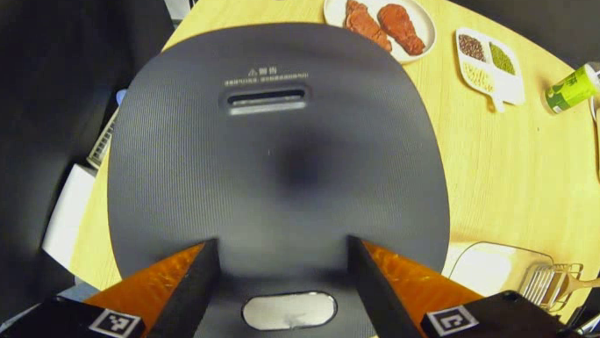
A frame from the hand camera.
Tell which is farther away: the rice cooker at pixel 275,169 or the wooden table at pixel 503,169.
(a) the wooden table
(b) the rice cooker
(a) the wooden table

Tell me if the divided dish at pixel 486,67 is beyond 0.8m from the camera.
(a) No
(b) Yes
(a) No

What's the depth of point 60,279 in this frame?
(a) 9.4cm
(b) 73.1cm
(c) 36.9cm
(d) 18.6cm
(b) 73.1cm

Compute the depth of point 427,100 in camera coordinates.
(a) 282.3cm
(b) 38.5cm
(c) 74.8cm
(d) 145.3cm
(b) 38.5cm

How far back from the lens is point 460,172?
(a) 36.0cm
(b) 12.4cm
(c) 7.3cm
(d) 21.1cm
(a) 36.0cm

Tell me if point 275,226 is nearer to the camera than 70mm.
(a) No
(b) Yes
(a) No

